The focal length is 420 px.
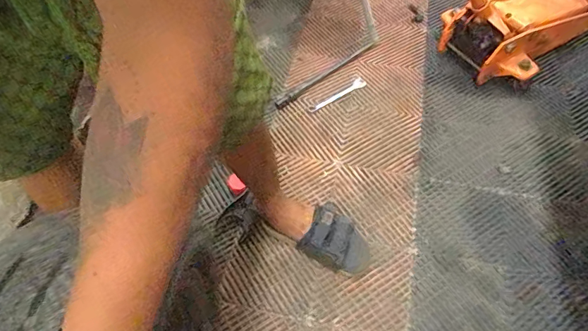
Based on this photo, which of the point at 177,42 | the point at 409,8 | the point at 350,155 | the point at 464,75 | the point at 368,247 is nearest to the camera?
the point at 177,42

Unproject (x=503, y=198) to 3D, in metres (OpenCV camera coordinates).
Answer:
(0.513, 0.080, 1.019)

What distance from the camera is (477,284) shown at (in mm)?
905

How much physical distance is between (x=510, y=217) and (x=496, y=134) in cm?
25.0

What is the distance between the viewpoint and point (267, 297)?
898 mm

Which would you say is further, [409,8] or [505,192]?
[409,8]

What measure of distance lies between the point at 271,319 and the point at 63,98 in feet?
1.895

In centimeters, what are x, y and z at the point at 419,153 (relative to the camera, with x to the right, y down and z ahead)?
(33.0, -3.1, 109.0)

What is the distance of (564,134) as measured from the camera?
1.124 metres

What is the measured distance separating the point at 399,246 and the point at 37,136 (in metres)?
0.744

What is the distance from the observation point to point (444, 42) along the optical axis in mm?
1284

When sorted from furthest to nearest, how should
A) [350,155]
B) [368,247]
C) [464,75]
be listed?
[464,75] > [350,155] > [368,247]

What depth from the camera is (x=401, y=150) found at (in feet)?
3.600

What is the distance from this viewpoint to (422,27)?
4.589ft

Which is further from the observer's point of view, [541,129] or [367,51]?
[367,51]

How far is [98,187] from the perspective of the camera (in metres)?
0.244

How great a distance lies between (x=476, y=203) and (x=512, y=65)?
16.41 inches

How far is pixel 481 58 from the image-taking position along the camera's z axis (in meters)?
1.197

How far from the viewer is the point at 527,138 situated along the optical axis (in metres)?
1.124

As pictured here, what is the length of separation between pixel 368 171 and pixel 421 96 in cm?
31.6

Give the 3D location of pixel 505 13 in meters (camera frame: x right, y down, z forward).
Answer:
(0.611, -0.440, 1.199)

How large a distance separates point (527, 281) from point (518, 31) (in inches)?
27.64

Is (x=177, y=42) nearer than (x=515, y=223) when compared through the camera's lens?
Yes
